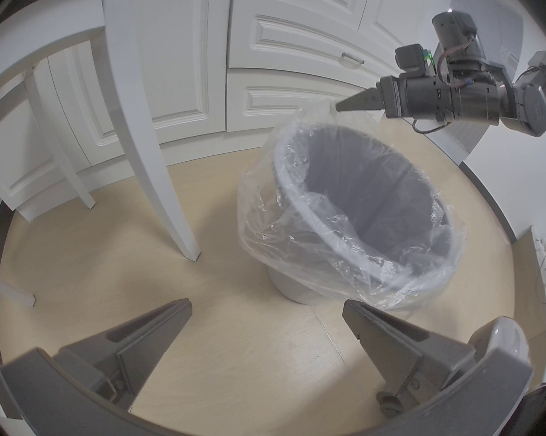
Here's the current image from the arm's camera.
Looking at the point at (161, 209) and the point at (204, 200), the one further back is the point at (204, 200).
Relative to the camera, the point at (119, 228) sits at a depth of 12 inches.
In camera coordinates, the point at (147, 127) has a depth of 4 inches.
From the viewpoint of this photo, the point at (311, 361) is 9 inches away.
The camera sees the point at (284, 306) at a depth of 11 inches.
